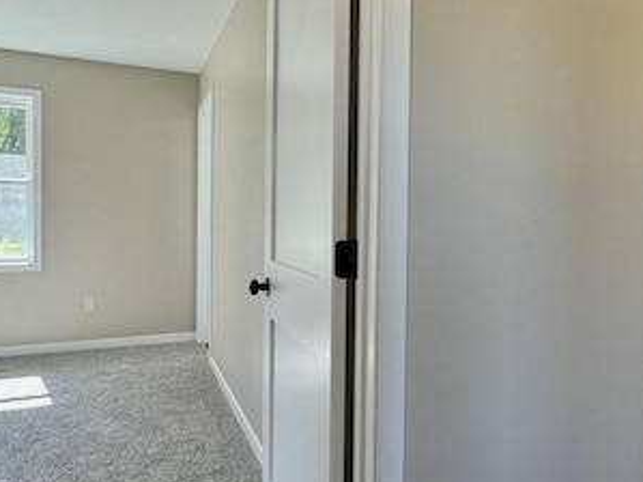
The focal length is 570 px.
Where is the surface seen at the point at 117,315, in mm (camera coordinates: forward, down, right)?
(5562, 657, -1731)

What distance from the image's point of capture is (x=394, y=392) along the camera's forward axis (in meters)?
1.27

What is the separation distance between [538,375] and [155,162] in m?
4.75

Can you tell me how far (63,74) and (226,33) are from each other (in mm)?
1970

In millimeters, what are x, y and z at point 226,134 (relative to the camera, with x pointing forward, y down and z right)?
(3960, -706, -574)

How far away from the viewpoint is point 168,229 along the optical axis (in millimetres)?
5667

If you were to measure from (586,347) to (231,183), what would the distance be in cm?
269

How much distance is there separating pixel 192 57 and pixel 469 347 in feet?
14.2

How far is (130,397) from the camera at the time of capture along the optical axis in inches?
158

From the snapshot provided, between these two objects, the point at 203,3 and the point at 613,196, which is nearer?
the point at 613,196

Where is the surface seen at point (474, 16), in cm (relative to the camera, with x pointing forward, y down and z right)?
(129, -53, 37)

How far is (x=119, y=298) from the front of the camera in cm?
557

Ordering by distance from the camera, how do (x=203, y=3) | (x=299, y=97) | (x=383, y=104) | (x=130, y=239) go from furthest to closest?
(x=130, y=239)
(x=203, y=3)
(x=299, y=97)
(x=383, y=104)

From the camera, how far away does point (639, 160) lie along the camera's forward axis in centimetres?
148

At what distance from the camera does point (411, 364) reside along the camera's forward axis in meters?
1.29

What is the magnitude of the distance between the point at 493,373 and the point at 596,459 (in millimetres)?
455

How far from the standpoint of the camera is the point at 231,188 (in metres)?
3.74

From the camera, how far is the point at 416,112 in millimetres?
1259

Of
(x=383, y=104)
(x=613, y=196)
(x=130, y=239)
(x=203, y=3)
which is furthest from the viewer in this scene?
(x=130, y=239)

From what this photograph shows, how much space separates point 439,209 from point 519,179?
0.24 meters

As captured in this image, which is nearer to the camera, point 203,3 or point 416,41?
point 416,41

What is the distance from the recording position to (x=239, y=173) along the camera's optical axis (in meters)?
3.44

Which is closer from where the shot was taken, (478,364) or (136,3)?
(478,364)
